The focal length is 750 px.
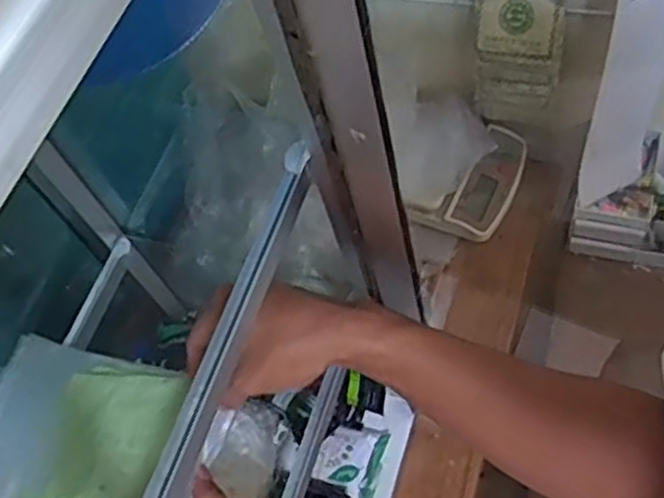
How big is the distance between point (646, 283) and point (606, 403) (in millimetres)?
536

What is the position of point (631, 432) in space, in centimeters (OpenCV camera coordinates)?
(18.1, 11.1, 44.8)

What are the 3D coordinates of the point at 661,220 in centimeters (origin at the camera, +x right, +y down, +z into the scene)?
(41.7, -3.5, 93.6)

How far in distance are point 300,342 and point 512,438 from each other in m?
0.15

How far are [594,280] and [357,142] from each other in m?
0.64

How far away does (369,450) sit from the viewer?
74.8 centimetres

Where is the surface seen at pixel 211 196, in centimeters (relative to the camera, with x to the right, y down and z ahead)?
(-13.9, -6.1, 86.2)

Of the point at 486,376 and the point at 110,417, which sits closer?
the point at 486,376

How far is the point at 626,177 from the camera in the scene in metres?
1.01

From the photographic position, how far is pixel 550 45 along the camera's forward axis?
2.616 ft

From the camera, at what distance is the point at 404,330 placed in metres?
0.49

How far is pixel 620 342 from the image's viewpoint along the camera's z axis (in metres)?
0.91

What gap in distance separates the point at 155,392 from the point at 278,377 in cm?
12.8

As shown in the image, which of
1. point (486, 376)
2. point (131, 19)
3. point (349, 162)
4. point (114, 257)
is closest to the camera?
point (349, 162)

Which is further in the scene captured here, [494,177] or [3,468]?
[494,177]

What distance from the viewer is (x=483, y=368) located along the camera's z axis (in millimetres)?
474

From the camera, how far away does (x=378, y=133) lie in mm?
382

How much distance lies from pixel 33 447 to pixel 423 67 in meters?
0.58

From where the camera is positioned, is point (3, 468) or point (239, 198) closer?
point (3, 468)

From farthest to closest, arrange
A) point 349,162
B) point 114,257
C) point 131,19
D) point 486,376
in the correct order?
1. point 114,257
2. point 131,19
3. point 486,376
4. point 349,162

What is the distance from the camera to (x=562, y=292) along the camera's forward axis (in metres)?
0.91

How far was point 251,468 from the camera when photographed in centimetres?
69.1
